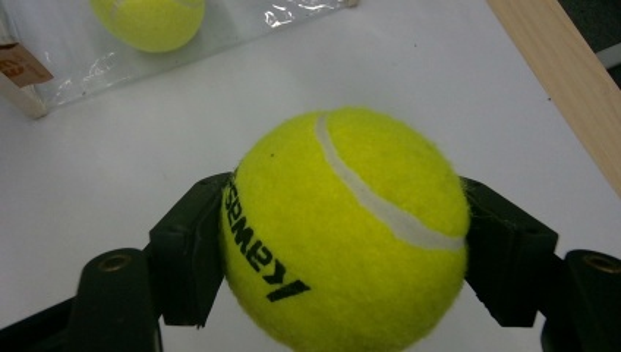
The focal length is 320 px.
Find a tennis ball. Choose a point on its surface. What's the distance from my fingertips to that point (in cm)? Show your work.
Where the fingertips would meet: at (335, 194), depth ≈ 11.2 cm
Tennis ball: at (346, 219), depth ≈ 6.4 cm
Forward = object depth - fingertip depth = 6.4 - 11.2 = -4.8 cm
Right of the fingertips ≈ -0.2 cm
Down from the fingertips ≈ 0.2 cm
Straight-line distance = √(forward² + right² + down²) = √((-4.8)² + (-0.2)² + 0.2²) = 4.8 cm
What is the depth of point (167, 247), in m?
0.066
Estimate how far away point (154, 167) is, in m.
0.209
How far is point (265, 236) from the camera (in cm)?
6.8
